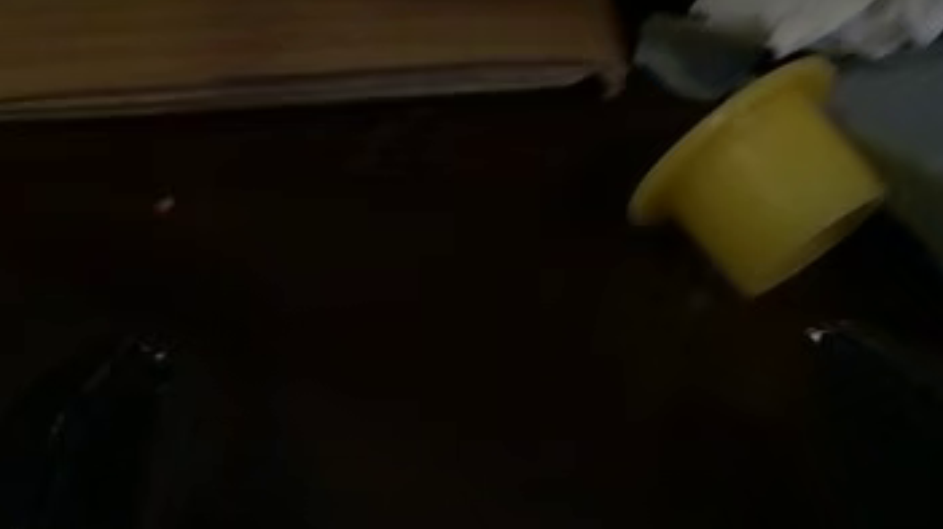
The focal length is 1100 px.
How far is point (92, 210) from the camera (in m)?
0.158
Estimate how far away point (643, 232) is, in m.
0.160
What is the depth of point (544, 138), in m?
0.178
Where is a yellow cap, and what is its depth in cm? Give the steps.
Location: (764, 183)
Endpoints: (708, 116), (823, 254)
Size in pixels = sqrt((823 - 708)**2 + (254 - 116)**2) = 180 px
Physical size ~ 2.4 cm
Depth = focal length * physical size / size in pixels = 1100 * 2.4 / 180 = 14.7 cm
